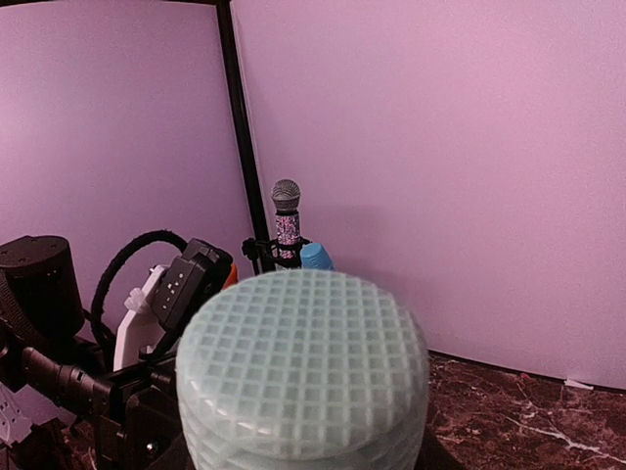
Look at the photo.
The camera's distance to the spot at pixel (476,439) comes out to 62 millimeters.
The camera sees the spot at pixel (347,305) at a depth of 65 millimeters.
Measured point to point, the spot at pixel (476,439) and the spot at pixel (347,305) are 47 millimeters apart.
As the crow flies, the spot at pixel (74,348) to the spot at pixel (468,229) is 610 millimeters.
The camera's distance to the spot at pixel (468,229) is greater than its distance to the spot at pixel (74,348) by 390 millimeters.
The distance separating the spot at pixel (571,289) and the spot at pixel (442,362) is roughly 304 millimeters.
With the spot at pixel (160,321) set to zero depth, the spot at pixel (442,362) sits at 457 millimeters.
